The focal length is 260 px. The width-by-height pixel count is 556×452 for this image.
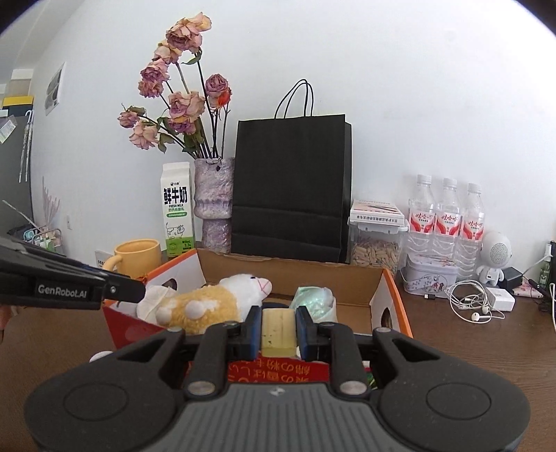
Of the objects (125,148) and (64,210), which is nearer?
(125,148)

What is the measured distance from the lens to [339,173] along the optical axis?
1.534ft

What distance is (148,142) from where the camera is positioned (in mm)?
528

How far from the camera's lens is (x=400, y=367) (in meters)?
0.061

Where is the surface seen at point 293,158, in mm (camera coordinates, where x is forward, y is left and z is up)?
(509, -31, 190)

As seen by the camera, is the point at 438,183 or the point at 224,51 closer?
the point at 438,183

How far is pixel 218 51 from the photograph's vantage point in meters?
0.596

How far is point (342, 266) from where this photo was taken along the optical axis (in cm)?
39.3

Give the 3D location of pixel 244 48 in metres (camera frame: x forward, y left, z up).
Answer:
(0.567, 0.098, 0.578)

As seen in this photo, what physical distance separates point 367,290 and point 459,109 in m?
0.475

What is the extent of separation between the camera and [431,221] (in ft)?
1.572

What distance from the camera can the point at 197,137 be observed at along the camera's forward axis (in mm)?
543

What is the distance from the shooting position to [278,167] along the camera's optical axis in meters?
0.527

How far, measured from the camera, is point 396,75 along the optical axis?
0.455 m

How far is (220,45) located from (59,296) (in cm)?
82.7

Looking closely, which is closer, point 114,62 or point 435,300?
point 435,300

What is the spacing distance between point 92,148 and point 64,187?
1.586 ft

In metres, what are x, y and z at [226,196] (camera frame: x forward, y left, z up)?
(0.596, 0.124, 0.130)

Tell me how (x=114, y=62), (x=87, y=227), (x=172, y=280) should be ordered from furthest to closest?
(x=87, y=227) > (x=114, y=62) > (x=172, y=280)

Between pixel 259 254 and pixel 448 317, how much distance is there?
41.7 cm

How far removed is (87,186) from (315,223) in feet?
4.011

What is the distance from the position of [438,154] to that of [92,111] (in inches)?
57.50

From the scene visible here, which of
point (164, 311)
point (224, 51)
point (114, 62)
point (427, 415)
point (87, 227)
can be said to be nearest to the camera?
point (427, 415)
